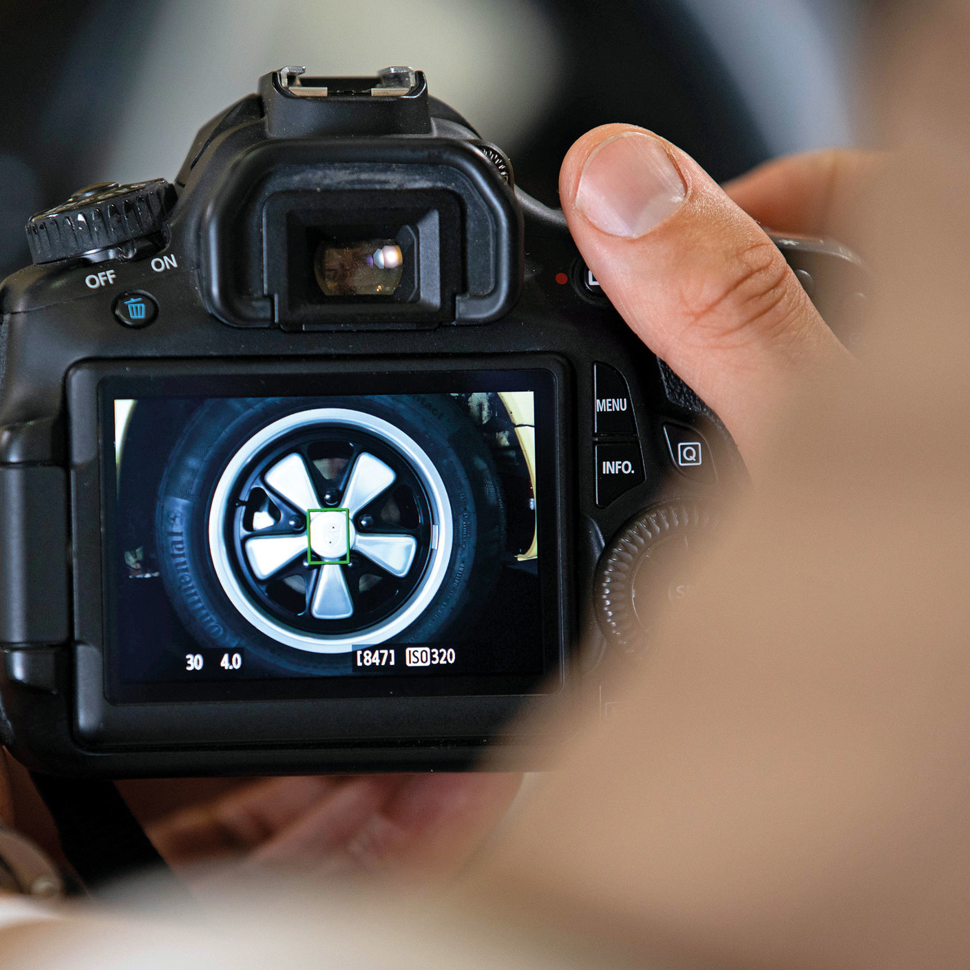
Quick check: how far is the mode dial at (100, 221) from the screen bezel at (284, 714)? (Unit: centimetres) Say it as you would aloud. Eight centimetres.
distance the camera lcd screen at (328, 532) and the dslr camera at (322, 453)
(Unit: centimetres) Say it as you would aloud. One centimetre.
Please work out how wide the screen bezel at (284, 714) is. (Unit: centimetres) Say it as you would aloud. Seven centimetres.
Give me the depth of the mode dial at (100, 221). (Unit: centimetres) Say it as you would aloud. Twenty-one centimetres.
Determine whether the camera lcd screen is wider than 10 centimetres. Nope.
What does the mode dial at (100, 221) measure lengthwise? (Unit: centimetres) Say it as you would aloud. Two centimetres.
